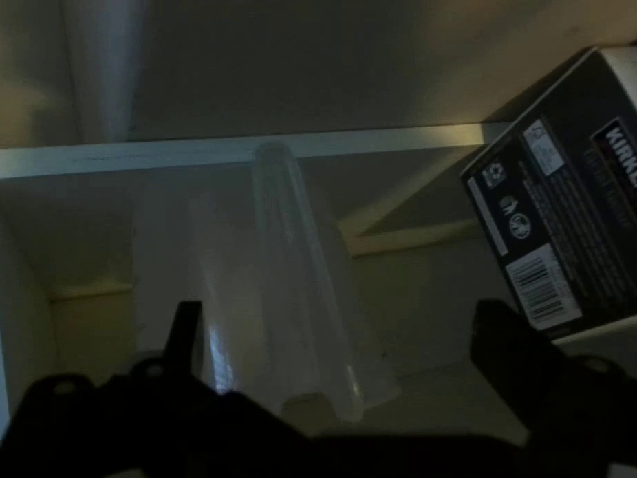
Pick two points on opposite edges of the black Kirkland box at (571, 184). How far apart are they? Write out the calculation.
True size ≈ 12.8 cm
Opposite edges: (571, 65), (571, 333)
Apparent size = 333 - 65 = 268 px
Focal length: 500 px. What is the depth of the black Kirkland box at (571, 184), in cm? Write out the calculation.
Depth = focal length · true size / apparent size = 500 · 12.8 / 268 = 23.9 cm
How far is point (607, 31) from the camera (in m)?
0.207
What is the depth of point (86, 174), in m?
0.217
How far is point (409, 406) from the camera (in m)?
0.642
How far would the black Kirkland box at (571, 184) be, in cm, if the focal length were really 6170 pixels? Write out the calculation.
Depth = focal length · true size / apparent size = 6170 · 12.8 / 268 = 294.7 cm
